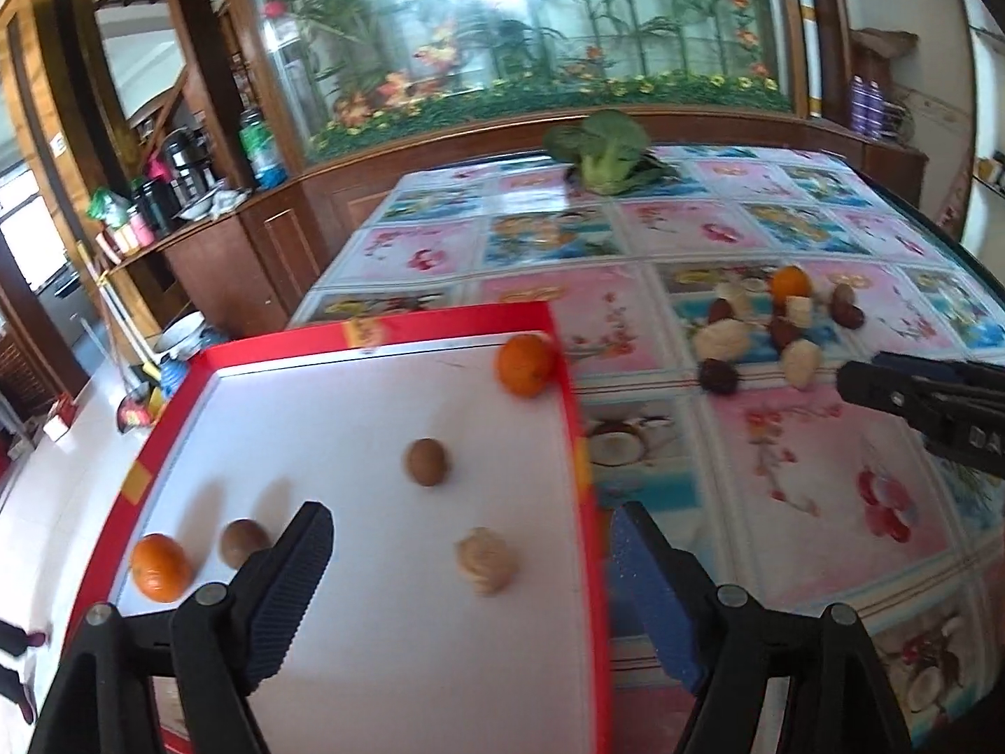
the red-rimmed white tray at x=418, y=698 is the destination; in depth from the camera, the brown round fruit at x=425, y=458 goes closer
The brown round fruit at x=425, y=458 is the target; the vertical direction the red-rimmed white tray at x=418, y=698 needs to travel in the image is up.
